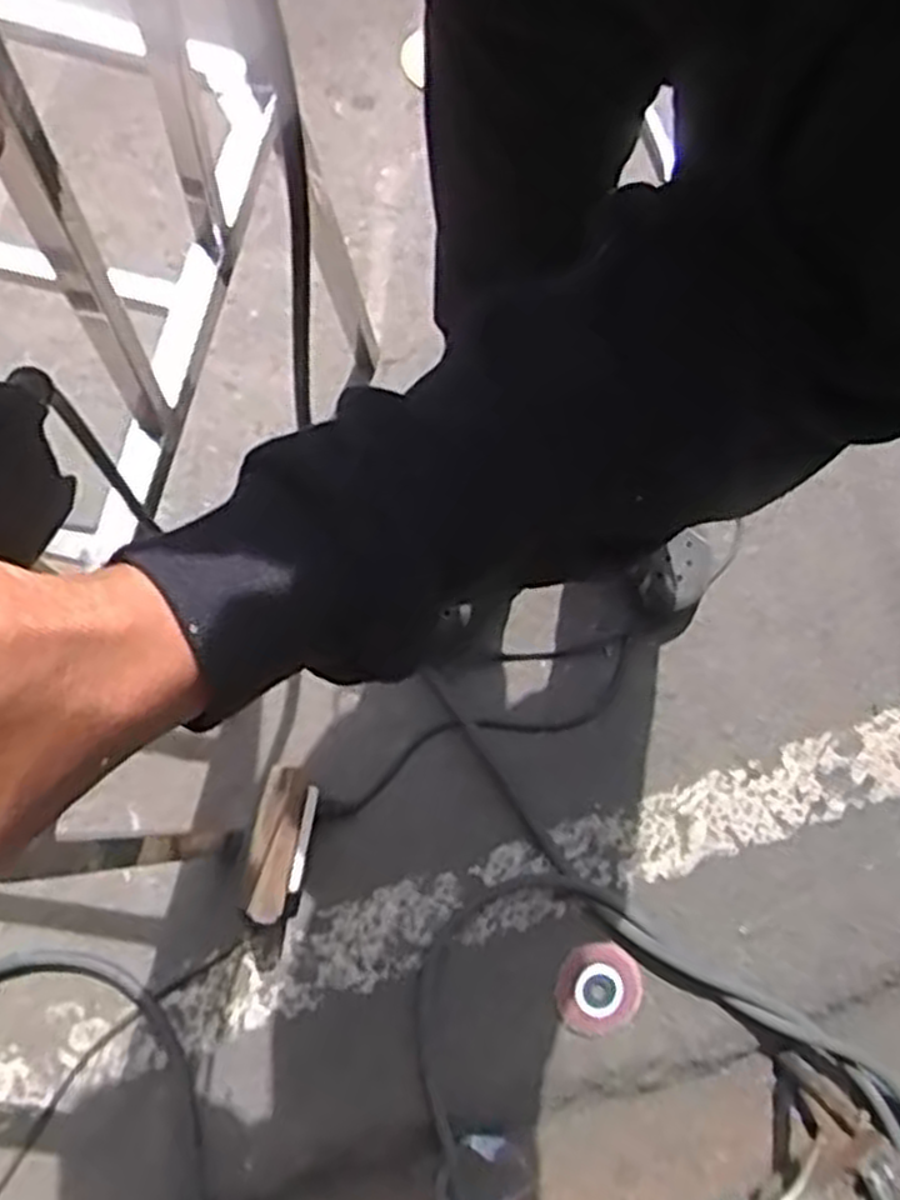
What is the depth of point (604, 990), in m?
0.997
